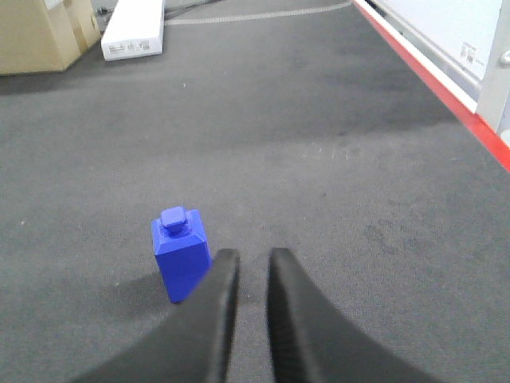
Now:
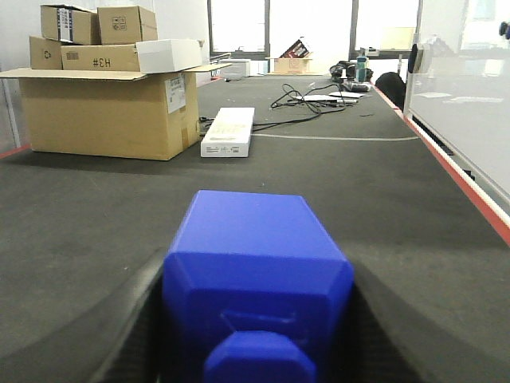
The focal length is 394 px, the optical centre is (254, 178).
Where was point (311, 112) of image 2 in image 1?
out of view
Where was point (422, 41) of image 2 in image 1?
out of view
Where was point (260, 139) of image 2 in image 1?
[176, 28]
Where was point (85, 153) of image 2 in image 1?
out of view
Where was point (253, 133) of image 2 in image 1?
[165, 22]
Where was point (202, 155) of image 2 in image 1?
[106, 58]
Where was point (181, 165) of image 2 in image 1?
[81, 75]
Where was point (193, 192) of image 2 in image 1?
[99, 108]
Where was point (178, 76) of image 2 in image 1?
out of view
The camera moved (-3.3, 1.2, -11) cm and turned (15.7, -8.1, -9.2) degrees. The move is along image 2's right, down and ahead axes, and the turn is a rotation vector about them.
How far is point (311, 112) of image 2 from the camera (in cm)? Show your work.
Same point in image 1: out of view, so can't triangulate
Depth by eye ~ 181.0 cm
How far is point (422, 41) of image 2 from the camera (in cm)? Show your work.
Same point in image 1: out of view, so can't triangulate
Depth by eye ~ 159.8 cm
